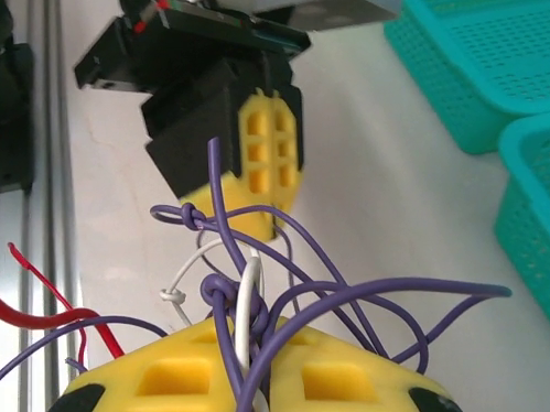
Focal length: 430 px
Question: Can you estimate how far the point at (32, 108) is from the point at (261, 99), in mm?
Answer: 356 mm

Question: Distance of the point at (159, 359) from camera < 100 mm? Write 1 for yes and 0 for no.
Answer: 1

Question: Taking depth into account, what's the distance between the point at (197, 155) and the point at (530, 144), in mm?
Answer: 259 mm

Question: Where along the depth axis is the point at (200, 373), counting from the camera, in mm?
Answer: 72 mm

Question: what depth is the point at (197, 155) at
Report lengths in mm.
Answer: 177 mm

Question: Does the point at (530, 144) fall at a range of less than 800 mm from the camera? Write 1 for yes and 0 for no.
Answer: 1

Question: Estimate the real-world distance between the point at (200, 373) and the point at (440, 148). Report lengths in mm.
Answer: 408 mm

